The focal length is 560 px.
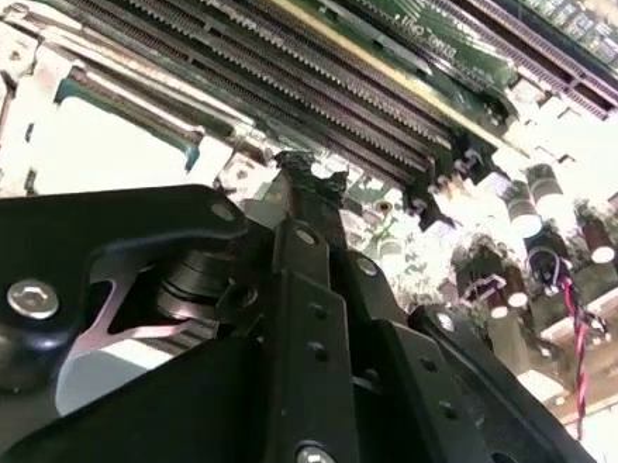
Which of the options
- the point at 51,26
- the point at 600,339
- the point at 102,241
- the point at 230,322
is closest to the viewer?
the point at 102,241

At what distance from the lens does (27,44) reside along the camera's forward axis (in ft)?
0.457

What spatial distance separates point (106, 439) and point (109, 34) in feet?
0.368

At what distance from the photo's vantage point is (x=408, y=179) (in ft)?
0.536

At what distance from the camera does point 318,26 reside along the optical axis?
13.4cm

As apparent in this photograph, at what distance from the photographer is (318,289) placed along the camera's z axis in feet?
0.324

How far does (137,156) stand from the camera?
160 mm

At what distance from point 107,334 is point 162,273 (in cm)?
1.6

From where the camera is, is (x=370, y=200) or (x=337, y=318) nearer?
(x=337, y=318)

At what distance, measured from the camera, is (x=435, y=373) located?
0.297ft

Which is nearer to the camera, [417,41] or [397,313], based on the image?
[397,313]

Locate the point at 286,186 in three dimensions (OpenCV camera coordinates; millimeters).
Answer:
(-6, -12, 145)

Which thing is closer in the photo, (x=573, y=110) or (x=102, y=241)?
(x=102, y=241)

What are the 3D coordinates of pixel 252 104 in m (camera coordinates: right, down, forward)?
(-0.016, -0.035, 0.153)

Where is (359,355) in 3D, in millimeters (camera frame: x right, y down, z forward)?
(9, 22, 102)

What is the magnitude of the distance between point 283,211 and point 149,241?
49 mm

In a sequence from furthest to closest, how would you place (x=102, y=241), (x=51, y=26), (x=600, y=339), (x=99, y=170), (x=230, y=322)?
1. (x=600, y=339)
2. (x=99, y=170)
3. (x=51, y=26)
4. (x=230, y=322)
5. (x=102, y=241)

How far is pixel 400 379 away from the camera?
0.087 metres

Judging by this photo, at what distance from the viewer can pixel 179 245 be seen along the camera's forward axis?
0.329 feet

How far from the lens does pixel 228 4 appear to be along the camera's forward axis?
0.435 ft

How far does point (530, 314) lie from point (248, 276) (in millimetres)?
125

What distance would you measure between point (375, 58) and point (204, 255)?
0.220 feet

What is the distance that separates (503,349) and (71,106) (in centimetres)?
16.0
